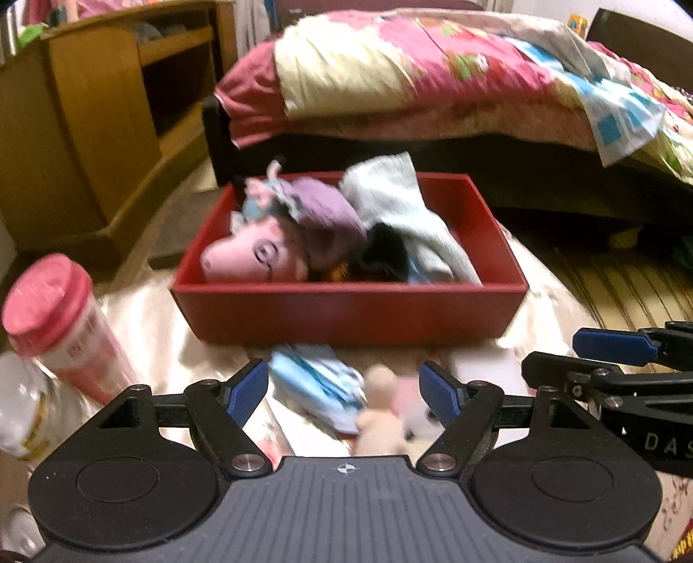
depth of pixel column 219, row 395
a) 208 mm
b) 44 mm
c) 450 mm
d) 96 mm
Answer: d
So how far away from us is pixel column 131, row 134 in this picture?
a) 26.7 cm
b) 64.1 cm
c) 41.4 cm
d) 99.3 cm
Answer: b
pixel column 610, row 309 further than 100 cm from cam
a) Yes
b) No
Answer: b
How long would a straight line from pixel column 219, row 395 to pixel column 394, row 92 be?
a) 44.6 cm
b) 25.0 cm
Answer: a
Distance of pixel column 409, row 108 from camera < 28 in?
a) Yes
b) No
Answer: a
